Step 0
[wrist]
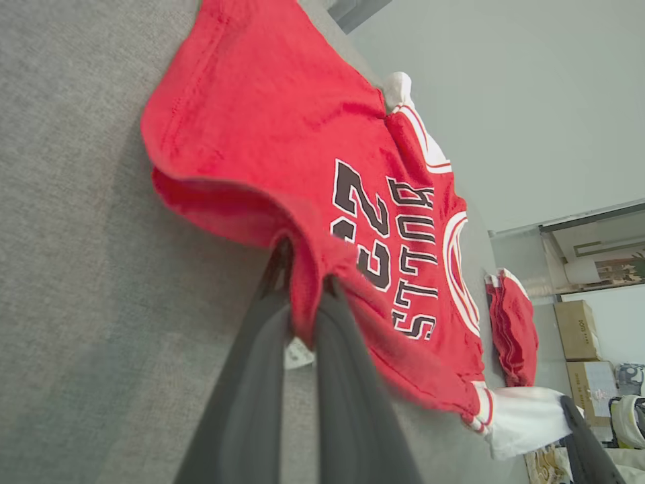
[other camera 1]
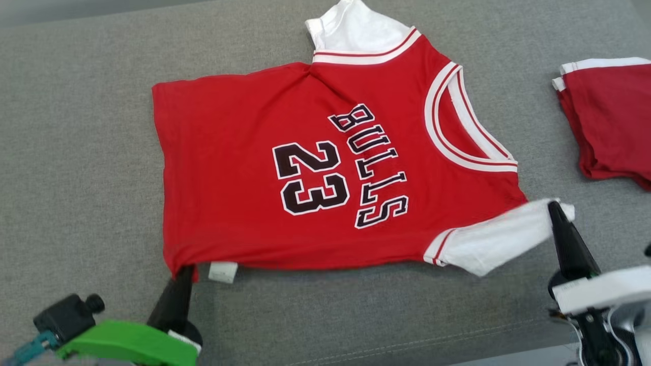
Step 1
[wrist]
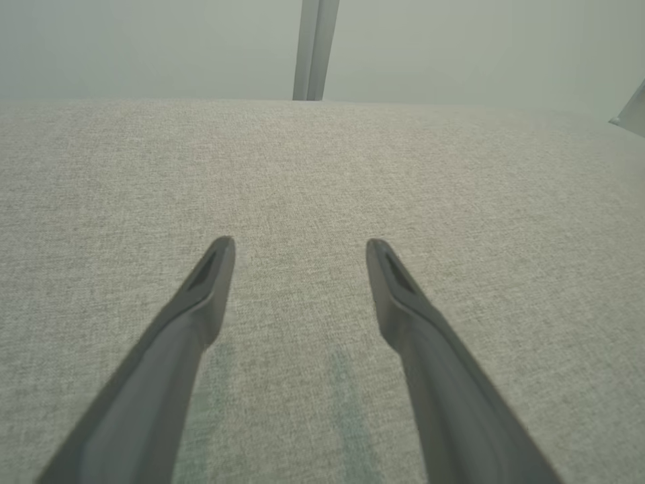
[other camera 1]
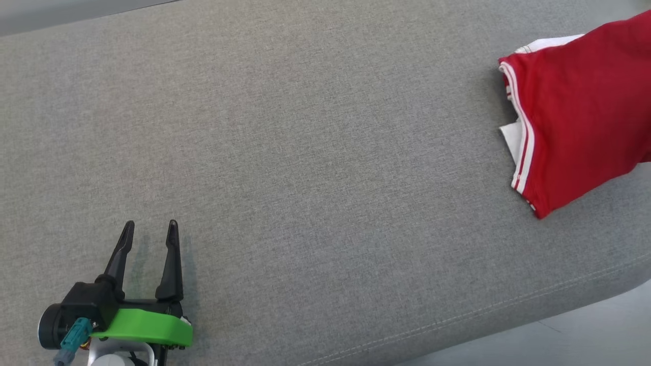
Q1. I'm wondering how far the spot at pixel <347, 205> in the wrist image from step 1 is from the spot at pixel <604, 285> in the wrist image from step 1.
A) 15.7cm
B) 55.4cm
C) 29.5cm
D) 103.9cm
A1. A)

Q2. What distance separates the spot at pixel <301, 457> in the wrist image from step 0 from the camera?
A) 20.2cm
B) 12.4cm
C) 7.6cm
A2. A)

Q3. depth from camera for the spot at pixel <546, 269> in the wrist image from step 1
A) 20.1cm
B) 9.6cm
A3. A)

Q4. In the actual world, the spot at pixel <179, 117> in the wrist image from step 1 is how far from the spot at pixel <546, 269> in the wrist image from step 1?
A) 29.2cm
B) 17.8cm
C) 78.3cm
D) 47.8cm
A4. A)

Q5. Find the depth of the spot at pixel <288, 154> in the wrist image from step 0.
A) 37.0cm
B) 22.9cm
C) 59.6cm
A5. B)

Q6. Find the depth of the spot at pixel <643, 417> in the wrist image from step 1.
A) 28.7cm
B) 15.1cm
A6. B)

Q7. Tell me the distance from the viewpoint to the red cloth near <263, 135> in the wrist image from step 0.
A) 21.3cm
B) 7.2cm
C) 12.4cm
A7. A)

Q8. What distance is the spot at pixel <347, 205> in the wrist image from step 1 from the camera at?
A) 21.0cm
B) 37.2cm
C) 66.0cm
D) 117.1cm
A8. A)

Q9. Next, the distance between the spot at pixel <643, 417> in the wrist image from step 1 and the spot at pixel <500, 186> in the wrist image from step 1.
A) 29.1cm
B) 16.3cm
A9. B)

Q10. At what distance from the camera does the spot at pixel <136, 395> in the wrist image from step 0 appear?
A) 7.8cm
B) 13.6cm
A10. B)

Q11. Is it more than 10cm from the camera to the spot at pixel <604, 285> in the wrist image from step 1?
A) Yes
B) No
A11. A)

